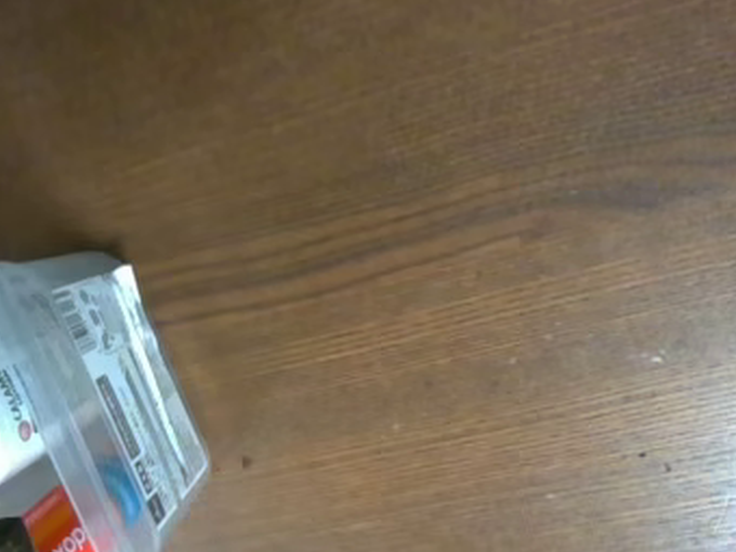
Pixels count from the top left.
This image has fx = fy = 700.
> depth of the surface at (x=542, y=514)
29.0 cm or so.
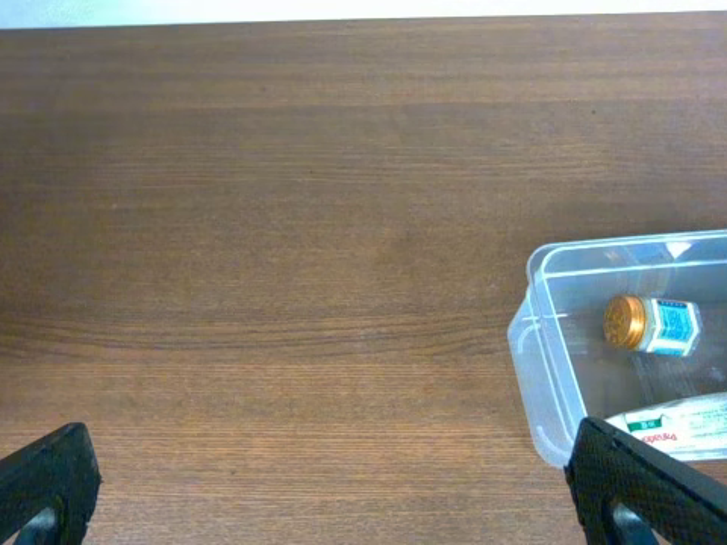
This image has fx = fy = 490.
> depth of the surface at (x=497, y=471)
34.1 cm or so.
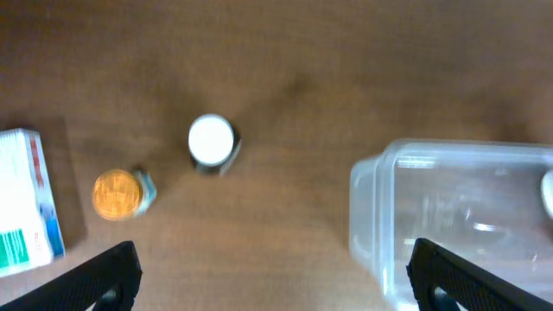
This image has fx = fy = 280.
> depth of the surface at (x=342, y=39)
33.3 cm or so.
